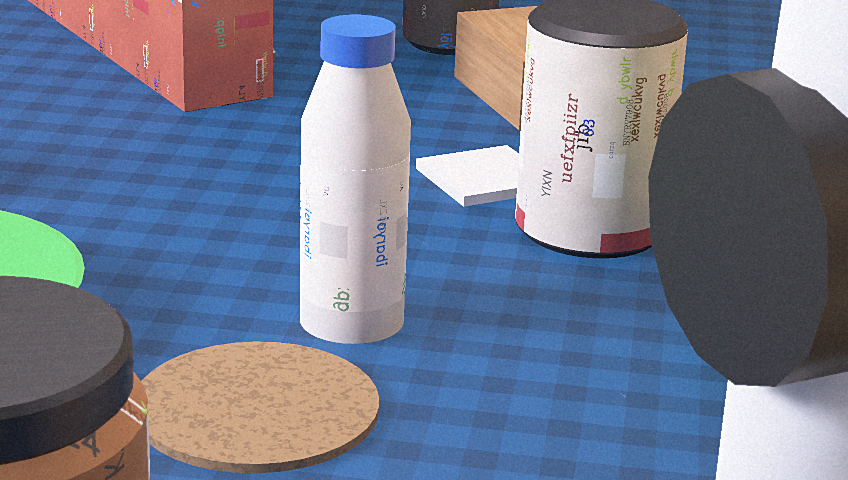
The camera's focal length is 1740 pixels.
Operator: Is the tile located at (474, 174) more remote from the camera than the coaster located at (258, 407)?
Robot: yes
Operator: Under 40 inches from the camera, the bottle located at (354, 186)?
Robot: yes
Operator: Which one is more in the foreground, the surface at (573, 29) or the surface at (438, 445)?
Robot: the surface at (438, 445)
Operator: From this vantage point, how far off is the surface at (709, 153), in inches?
Robot: 16.7 inches
Operator: Camera distance of the can located at (595, 121), in inches?
Robot: 31.0 inches
Operator: What's the depth to the surface at (149, 361), in inches?
Robot: 28.0 inches
Operator: Compared with the surface at (111, 277), is the surface at (514, 1) closer to the camera?
Robot: no
